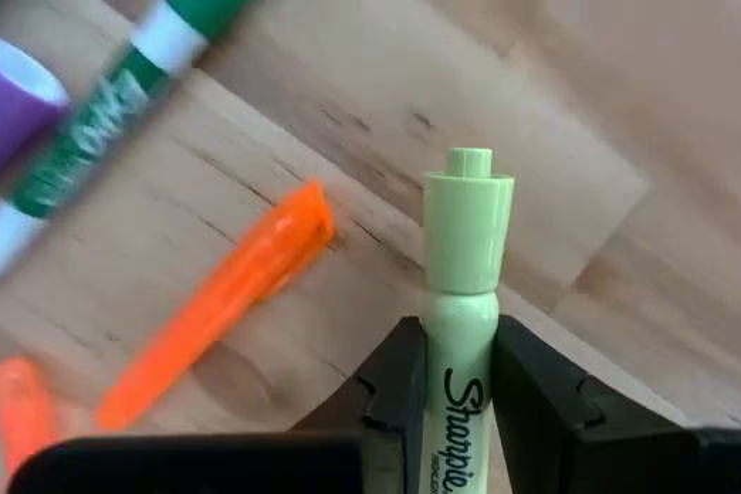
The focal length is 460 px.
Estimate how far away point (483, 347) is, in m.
0.094
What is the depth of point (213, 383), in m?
0.127
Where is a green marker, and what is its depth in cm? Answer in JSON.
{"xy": [469, 193], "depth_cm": 8.7}
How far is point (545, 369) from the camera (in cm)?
7.6
